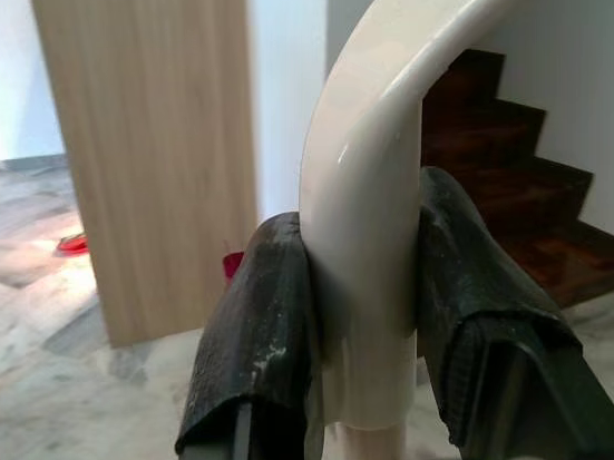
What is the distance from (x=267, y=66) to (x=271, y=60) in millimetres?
22

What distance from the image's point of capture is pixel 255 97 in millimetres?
1095

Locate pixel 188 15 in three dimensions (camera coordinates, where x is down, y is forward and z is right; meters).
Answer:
(-0.493, 1.016, -0.271)

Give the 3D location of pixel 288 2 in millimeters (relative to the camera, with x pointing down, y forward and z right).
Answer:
(-434, 845, -37)

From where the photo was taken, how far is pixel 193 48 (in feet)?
3.44

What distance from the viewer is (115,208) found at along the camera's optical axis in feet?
3.76

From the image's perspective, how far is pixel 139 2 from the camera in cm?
97.0

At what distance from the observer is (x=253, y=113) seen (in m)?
1.14

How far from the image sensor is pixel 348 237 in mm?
70

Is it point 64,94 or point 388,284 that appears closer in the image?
point 388,284

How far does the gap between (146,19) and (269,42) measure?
0.29 m

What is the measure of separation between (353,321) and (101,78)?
3.606 ft

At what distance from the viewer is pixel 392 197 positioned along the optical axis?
2.67 inches

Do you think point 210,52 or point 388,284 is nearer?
point 388,284

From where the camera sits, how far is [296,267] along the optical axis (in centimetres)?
7.0

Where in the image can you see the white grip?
(366, 256)
